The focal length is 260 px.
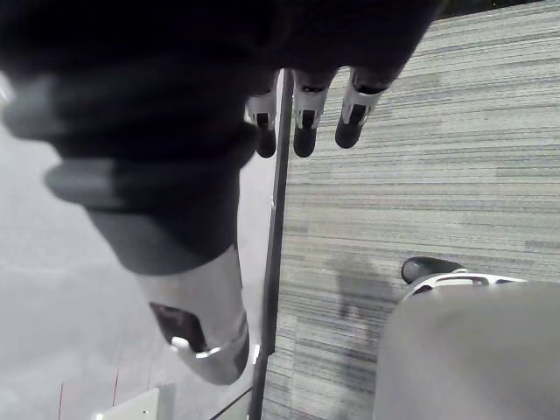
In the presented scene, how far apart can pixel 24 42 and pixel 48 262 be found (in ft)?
0.903

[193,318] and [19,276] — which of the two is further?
[19,276]

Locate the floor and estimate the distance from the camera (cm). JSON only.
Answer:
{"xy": [420, 131], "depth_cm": 59.3}

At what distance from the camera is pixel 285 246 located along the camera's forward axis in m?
0.697

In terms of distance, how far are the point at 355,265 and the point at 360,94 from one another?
537 mm

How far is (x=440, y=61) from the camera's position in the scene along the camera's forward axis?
0.604 metres

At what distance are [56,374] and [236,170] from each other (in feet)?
1.007

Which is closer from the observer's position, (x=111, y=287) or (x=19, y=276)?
(x=19, y=276)

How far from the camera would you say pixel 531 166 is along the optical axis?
0.504 m

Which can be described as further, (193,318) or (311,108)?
(311,108)

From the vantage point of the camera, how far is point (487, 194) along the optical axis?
522 mm

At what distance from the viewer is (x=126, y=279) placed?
0.309 m

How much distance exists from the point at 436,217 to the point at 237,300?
0.585 meters

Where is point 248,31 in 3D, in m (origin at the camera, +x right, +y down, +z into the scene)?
(-0.004, -0.030, 0.043)

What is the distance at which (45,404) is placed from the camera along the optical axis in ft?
0.769

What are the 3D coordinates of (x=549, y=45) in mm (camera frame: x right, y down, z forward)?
(570, -357, 525)

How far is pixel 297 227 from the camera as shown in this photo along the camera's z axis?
68.7 cm

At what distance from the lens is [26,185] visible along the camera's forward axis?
22.8cm
